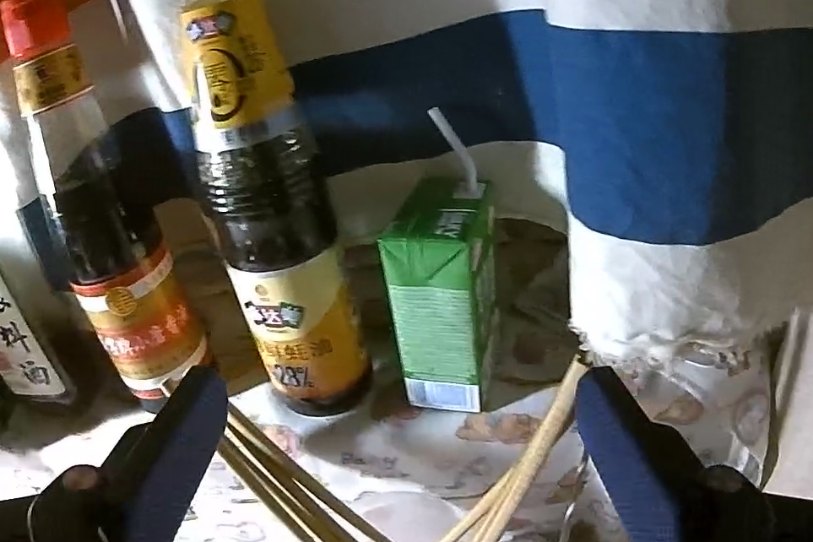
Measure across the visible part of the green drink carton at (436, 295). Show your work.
Physical size ≈ 12.2 cm
Edge pixels: (436, 177), (436, 408)
Size in the image = 408 - 177 = 231 px
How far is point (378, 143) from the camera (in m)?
0.26
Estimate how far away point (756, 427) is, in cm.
24.6
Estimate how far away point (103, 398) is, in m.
0.30
